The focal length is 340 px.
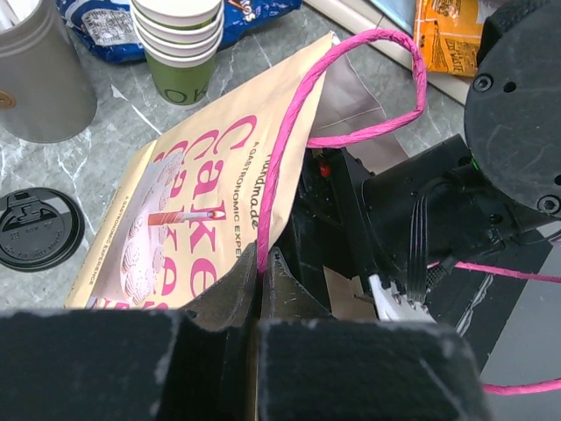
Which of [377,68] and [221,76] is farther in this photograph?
[377,68]

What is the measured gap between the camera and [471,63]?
0.512 meters

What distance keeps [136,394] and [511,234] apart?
173mm

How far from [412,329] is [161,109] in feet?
1.501

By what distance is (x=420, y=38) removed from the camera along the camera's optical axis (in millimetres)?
496

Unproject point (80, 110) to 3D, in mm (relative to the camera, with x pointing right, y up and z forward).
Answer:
(-224, 114, 381)

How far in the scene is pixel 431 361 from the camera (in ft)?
0.102

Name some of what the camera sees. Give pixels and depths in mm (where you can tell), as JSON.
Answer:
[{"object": "paper bag", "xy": [193, 202]}, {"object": "loose black lid", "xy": [35, 230], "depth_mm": 347}]

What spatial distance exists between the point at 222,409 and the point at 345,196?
0.129 meters

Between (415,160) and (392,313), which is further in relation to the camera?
(415,160)

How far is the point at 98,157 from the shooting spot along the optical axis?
398 millimetres

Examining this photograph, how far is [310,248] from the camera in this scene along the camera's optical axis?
16.4 centimetres

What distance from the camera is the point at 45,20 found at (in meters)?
0.281

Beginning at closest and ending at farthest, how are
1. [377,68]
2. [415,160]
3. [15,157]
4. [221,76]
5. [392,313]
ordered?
[392,313] → [415,160] → [15,157] → [221,76] → [377,68]

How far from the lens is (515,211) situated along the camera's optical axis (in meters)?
0.148

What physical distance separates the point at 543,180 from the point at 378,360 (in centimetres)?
12.6

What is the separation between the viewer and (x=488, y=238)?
0.155 meters

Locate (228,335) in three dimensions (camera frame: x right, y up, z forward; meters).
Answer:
(-0.008, -0.020, 0.055)
